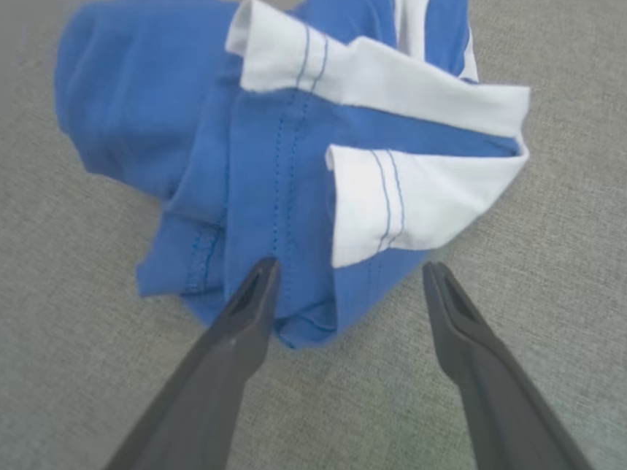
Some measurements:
**Question:** How far away does the point at (x=421, y=460) sit from the point where this was shot (m)?
**Answer:** 0.119 m.

**Question:** Depth check: which is nearer the camera, the point at (x=338, y=221) or the point at (x=51, y=388)?
**Answer:** The point at (x=338, y=221).

**Question:** How far away does the point at (x=439, y=204) sit from the point where this was shot (m)?
**Answer:** 0.105 m.

**Question:** I'd like to know the distance between the point at (x=187, y=42) and the point at (x=522, y=10). (Unit: m)
**Answer:** 0.206 m.

**Question:** camera to the point at (x=247, y=124) distance pls
(Unit: m)
**Answer:** 0.098 m.

**Question:** depth from camera for the point at (x=187, y=42)
(Unit: m)
**Answer:** 0.102 m.

**Question:** Find the distance between the point at (x=247, y=124) and the point at (x=338, y=221). (Unit: m)
**Answer:** 0.036 m.

